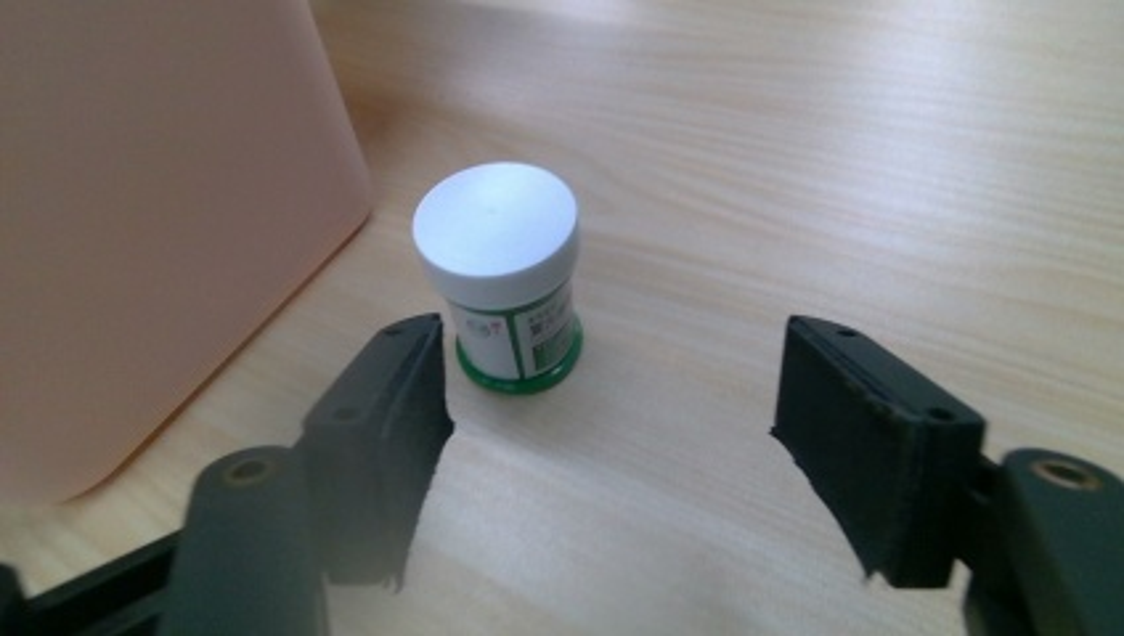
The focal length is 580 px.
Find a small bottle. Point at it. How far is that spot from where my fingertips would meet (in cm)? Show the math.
Where the fingertips would meet: at (606, 361), depth ≈ 11.2 cm
Small bottle: at (497, 213), depth ≈ 13.7 cm
Ahead = object depth - fingertip depth = 13.7 - 11.2 = 2.5 cm
Right of the fingertips ≈ -2.4 cm
Down from the fingertips ≈ -3.3 cm
Distance = √(ahead² + right² + down²) = √(2.5² + (-2.4)² + (-3.3)²) = 4.8 cm
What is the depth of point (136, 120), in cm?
13.0
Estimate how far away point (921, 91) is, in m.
0.248
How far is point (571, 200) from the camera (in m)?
0.139
